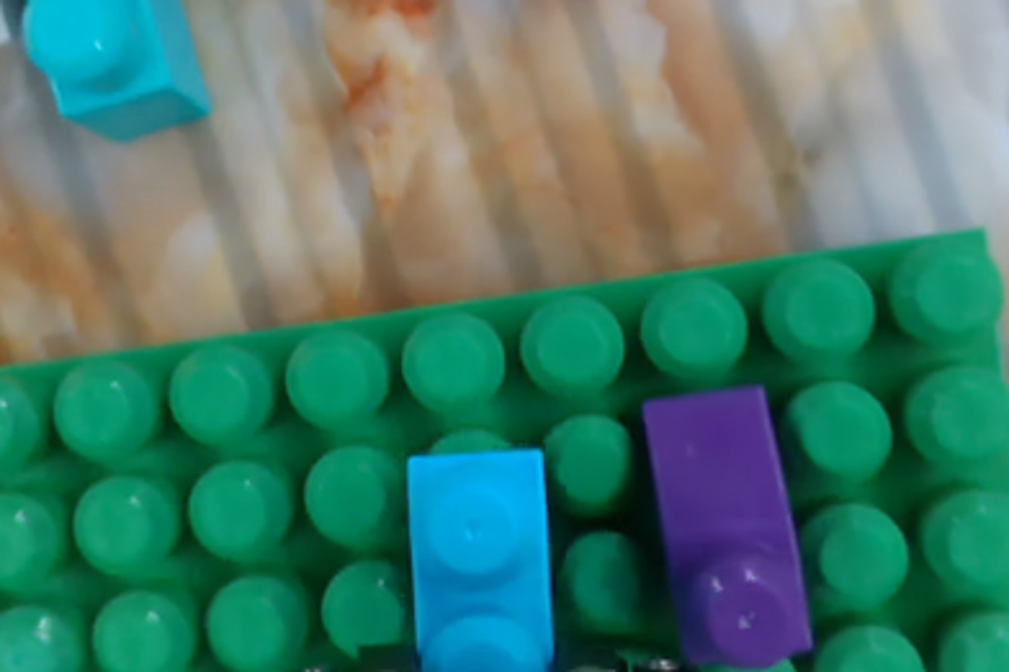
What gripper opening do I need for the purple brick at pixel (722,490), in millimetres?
~30 mm.
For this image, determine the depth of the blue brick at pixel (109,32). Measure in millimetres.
~295 mm.
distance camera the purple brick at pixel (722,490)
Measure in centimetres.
~28.7 cm.
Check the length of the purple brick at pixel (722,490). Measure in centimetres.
~6.8 cm.
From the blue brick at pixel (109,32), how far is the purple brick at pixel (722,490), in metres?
~0.192 m.
